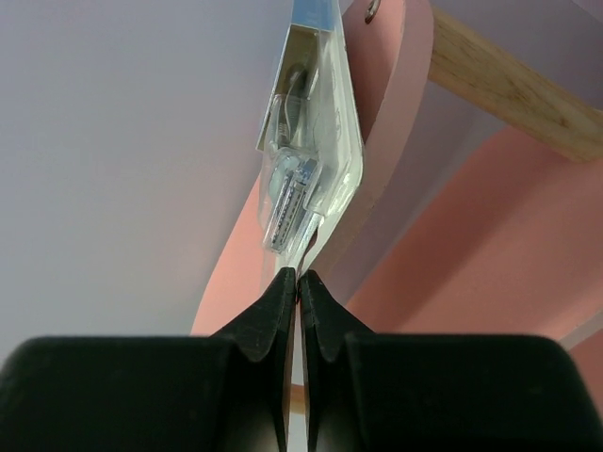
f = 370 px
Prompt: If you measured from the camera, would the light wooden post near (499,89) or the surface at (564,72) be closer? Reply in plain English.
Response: The light wooden post near (499,89) is closest.

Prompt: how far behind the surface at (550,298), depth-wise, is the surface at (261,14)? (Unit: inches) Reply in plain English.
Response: That's about 2.1 inches.

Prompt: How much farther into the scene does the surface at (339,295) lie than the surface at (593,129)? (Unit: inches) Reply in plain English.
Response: It's 9.6 inches deeper.

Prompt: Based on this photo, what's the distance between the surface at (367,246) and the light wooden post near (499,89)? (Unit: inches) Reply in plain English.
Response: Somewhere around 9.6 inches.

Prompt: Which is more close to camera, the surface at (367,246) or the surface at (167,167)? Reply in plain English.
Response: The surface at (167,167) is closer to the camera.

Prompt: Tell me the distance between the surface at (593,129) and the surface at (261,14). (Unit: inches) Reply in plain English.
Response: About 9.3 inches.

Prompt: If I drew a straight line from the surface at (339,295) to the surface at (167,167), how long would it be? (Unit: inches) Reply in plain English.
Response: Approximately 9.8 inches.

